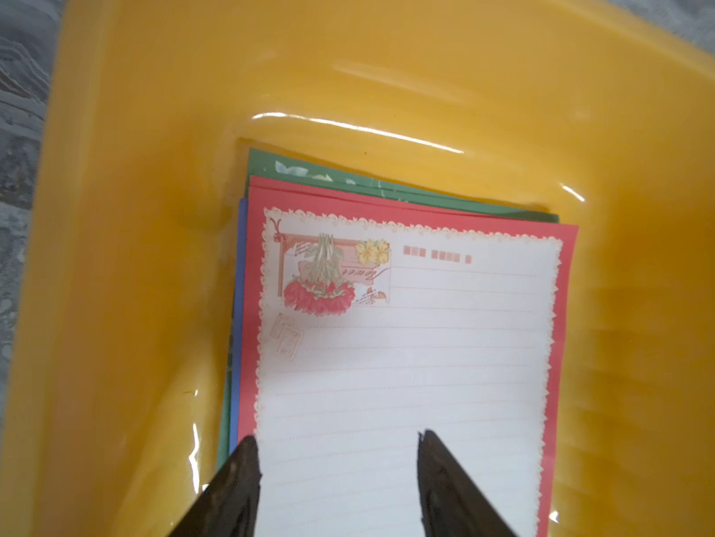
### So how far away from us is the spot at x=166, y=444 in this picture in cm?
11.1 cm

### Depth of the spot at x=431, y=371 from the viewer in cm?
15.0 cm

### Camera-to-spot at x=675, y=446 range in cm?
14.2 cm

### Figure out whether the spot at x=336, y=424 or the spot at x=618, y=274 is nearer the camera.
the spot at x=336, y=424

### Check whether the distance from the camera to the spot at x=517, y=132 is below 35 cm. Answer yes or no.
yes

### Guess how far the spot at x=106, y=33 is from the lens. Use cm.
5.9 cm

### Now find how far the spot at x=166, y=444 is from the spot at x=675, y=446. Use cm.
22.0 cm

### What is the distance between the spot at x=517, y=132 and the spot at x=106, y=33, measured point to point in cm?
15.4 cm

